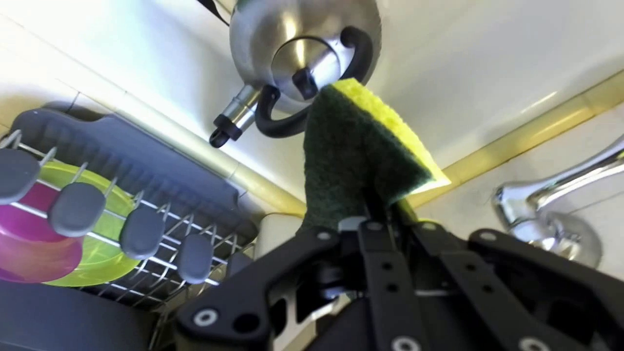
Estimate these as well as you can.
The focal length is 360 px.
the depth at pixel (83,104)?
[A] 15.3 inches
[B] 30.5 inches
A
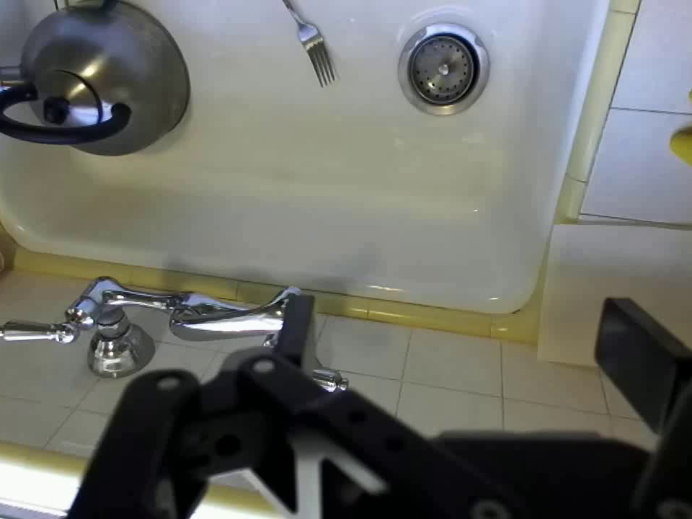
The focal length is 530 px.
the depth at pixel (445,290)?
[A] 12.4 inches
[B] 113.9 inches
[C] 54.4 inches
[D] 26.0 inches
D
